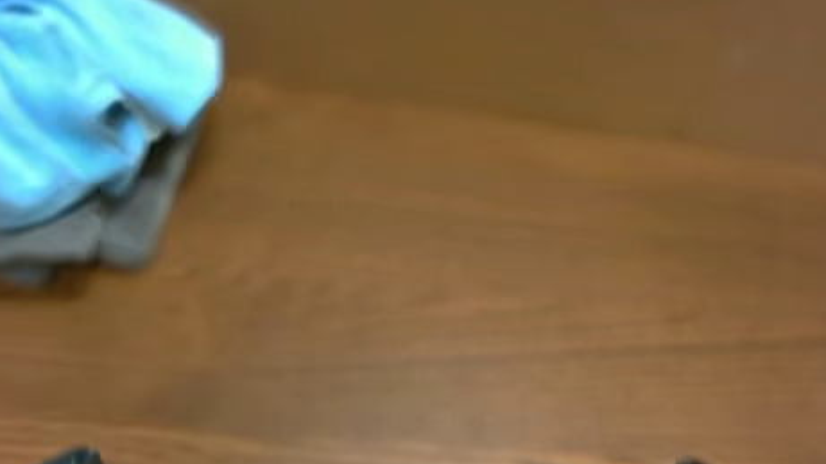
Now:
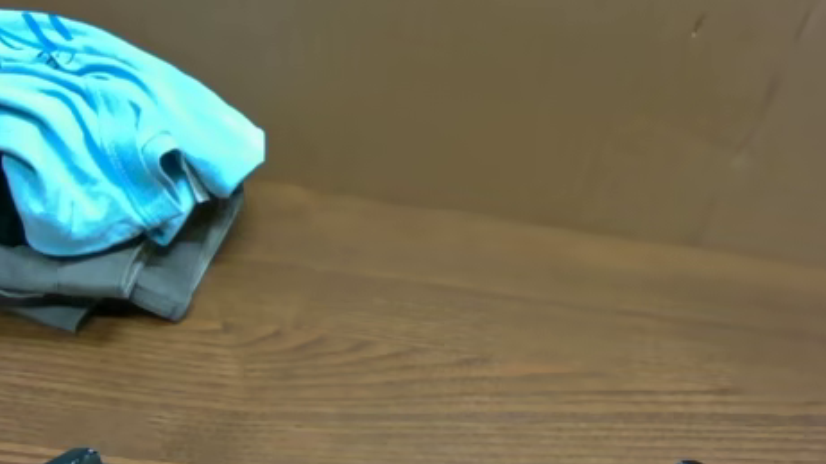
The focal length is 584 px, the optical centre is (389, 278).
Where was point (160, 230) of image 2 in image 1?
[113, 182]
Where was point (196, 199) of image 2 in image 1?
[148, 140]
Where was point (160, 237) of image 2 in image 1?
[115, 187]
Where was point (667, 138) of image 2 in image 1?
[662, 28]
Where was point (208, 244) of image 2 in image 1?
[170, 175]
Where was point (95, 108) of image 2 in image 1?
[18, 54]
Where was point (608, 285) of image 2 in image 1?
[582, 197]
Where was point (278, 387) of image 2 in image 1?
[245, 340]
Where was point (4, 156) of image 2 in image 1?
out of view
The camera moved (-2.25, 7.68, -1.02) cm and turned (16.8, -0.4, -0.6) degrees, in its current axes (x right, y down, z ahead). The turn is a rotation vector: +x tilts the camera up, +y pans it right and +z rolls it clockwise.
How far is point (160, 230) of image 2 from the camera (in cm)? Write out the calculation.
Same point in image 1: (113, 182)
Lens distortion: small
With the camera's turn undone = (113, 182) rotated by (-16.8, 0.4, 0.6) degrees = (120, 352)
Shift in y = 352 - 230 = 122 px
Pixels from centre = 352 - 278 = 74 px
Depth = (focal length * move down - pixels from centre * move ahead) / shift = (584 * 7.68 - 74 * (-1.02)) / 122 = (4485.12 - (-75.48)) / 122 = 4560.6 / 122 = 37.4 cm
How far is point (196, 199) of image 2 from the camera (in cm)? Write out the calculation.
Same point in image 1: (148, 140)
Lens distortion: small
With the camera's turn undone = (148, 140) rotated by (-16.8, 0.4, 0.6) degrees = (159, 311)
Shift in y = 311 - 199 = 112 px
Pixels from centre = 311 - 278 = 33 px
Depth = (focal length * move down - pixels from centre * move ahead) / shift = (584 * 7.68 - 33 * (-1.02)) / 112 = (4485.12 - (-33.66)) / 112 = 4518.78 / 112 = 40.3 cm
